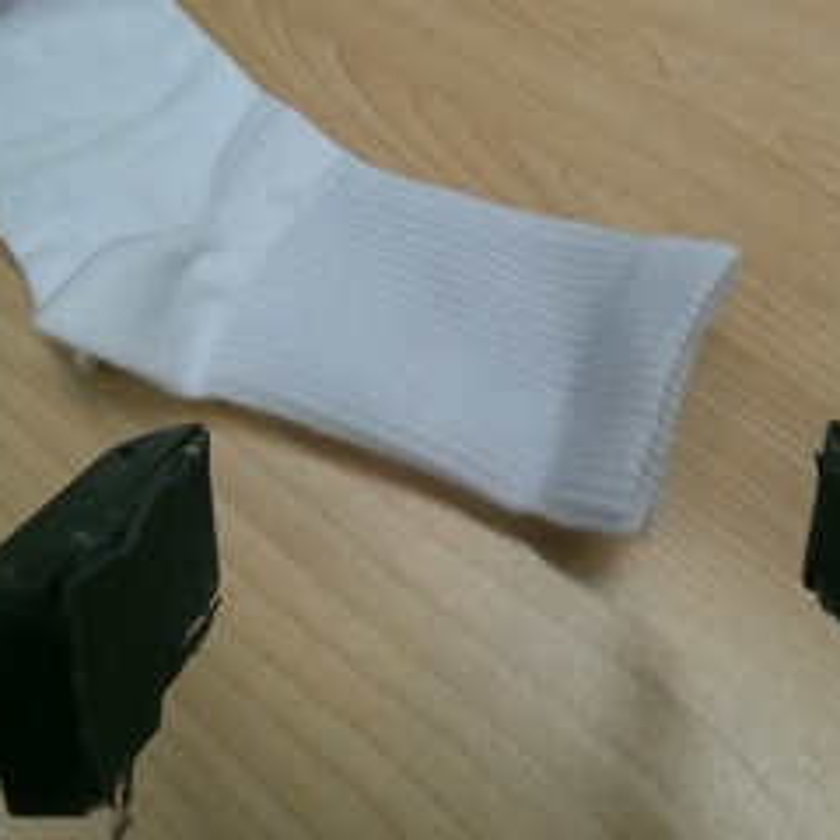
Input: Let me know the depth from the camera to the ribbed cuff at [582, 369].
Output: 166 millimetres
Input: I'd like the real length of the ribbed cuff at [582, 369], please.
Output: 99 millimetres
